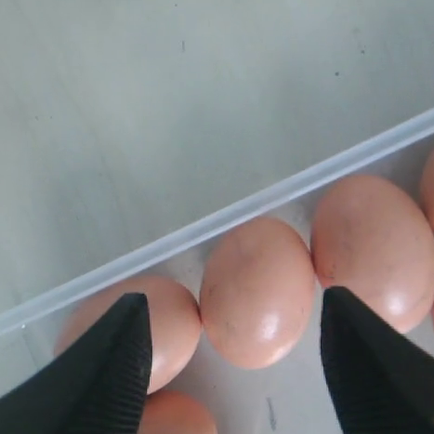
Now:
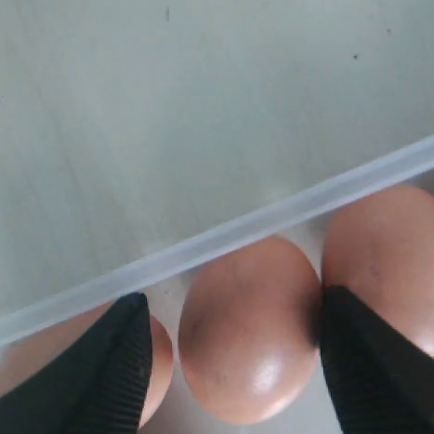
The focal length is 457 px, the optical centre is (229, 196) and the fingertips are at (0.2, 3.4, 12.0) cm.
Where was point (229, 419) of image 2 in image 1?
[240, 364]
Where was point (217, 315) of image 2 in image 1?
[227, 280]
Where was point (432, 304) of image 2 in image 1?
[394, 268]
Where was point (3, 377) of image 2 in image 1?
[69, 335]
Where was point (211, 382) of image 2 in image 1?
[223, 331]
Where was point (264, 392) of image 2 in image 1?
[267, 340]
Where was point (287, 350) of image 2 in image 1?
[284, 306]
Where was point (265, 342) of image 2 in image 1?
[266, 300]
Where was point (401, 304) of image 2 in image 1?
[369, 270]
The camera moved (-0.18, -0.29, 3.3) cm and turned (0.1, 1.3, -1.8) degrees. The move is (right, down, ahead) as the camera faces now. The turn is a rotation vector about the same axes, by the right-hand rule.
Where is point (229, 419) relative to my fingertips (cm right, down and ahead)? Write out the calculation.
In image 1: (240, 364)
Lens distortion: small
Without the rotation = (240, 364) rotated by (-0.1, -1.3, 1.8) degrees = (224, 365)
Shift in y = 365 - 419 = -54 px
Pixels from centre = 365 - 196 = 169 px
Depth = (focal length * move down - pixels from centre * move ahead) / shift = (457 * (-0.29) - 169 * 3.3) / (-54) = (-132.53 - 557.7) / (-54) = -690.23 / (-54) = 12.8 cm
Right of the camera = (x - centre x) * depth / focal length = (229 - 229) * 12.8 / 457 = 0.0 cm
Down from the camera = (y - centre y) * depth / focal length = (419 - 196) * 12.8 / 457 = 6.2 cm
From the fingertips = (right, down, depth) - fingertips = (0.0, 6.2, 12.8) - (0.2, 3.4, 12.0) = (-0.2, 2.8, 0.8) cm
Would closing now pinch that exact spot? no
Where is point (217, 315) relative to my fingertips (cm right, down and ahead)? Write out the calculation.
In image 1: (227, 280)
Lens distortion: small
Without the rotation = (227, 280) rotated by (-0.1, -1.3, 1.8) degrees = (214, 281)
Shift in y = 281 - 315 = -34 px
Pixels from centre = 281 - 196 = 85 px
Depth = (focal length * move down - pixels from centre * move ahead) / shift = (457 * (-0.29) - 85 * 3.3) / (-34) = (-132.53 - 280.5) / (-34) = -413.03 / (-34) = 12.1 cm
Right of the camera = (x - centre x) * depth / focal length = (217 - 229) * 12.1 / 457 = -0.3 cm
Down from the camera = (y - centre y) * depth / focal length = (315 - 196) * 12.1 / 457 = 3.2 cm
From the fingertips = (right, down, depth) - fingertips = (-0.3, 3.2, 12.1) - (0.2, 3.4, 12.0) = (-0.5, -0.2, 0.1) cm
Would closing now pinch that exact spot? yes
